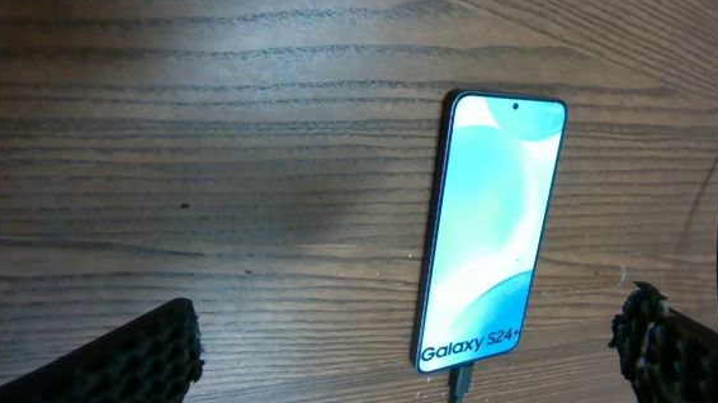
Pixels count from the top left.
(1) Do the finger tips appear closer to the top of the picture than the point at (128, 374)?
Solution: yes
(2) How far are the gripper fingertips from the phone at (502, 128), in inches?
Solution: 5
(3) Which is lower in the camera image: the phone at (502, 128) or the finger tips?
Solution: the finger tips
